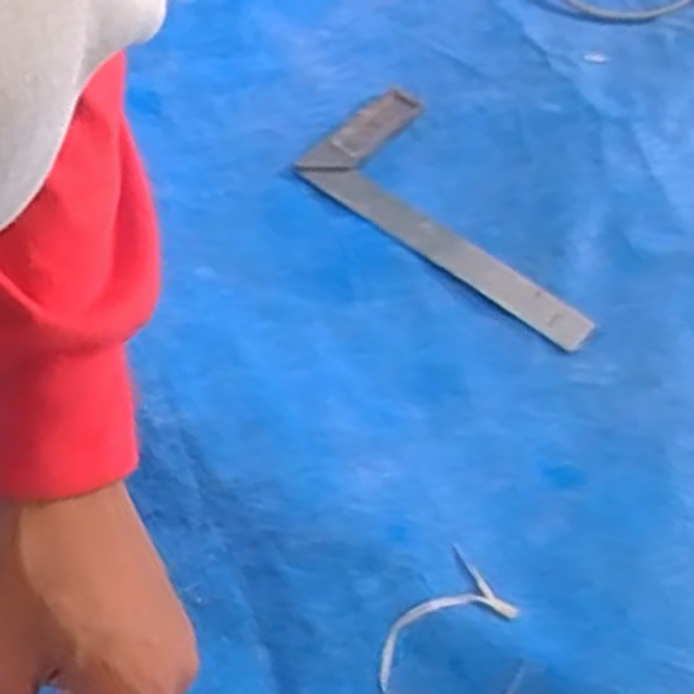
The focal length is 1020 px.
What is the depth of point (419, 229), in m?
0.61
